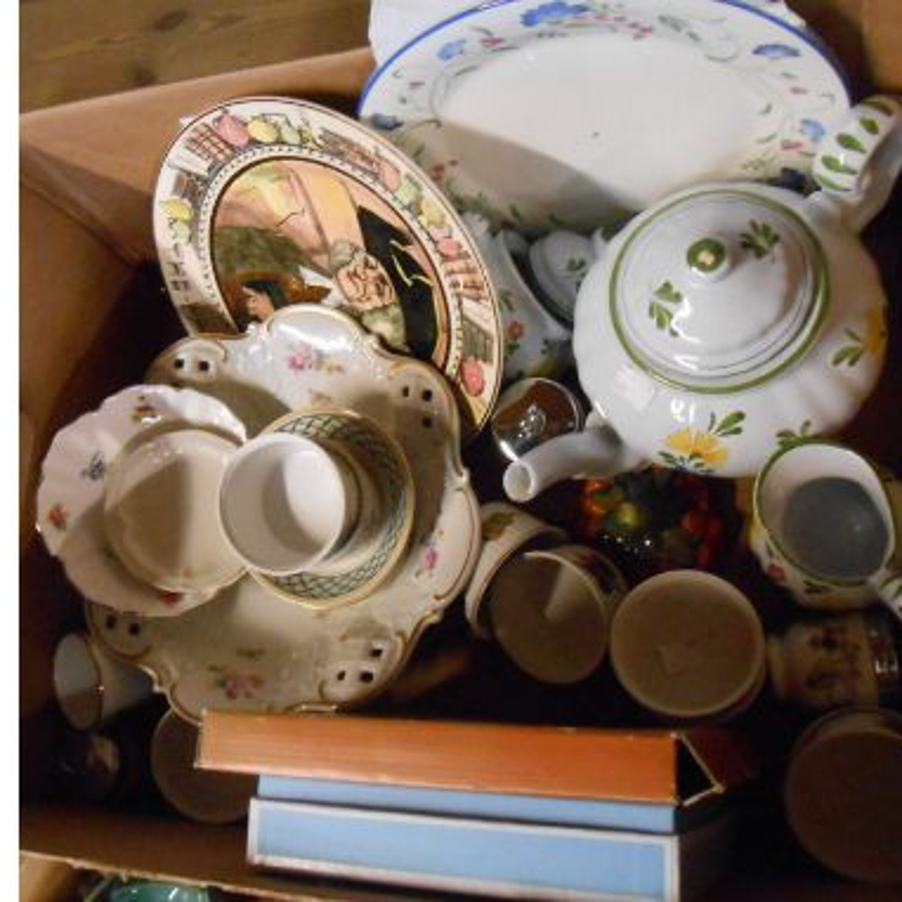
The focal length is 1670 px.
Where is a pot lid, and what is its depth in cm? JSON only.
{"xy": [719, 291], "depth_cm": 69.8}
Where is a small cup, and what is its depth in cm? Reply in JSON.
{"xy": [870, 796], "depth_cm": 79.7}
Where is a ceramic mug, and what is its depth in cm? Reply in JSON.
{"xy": [839, 534], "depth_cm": 81.0}
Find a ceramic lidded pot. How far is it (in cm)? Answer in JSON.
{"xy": [733, 319], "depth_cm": 70.4}
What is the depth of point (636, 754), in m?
0.670
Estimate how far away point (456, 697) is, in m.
0.889
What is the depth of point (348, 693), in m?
0.856
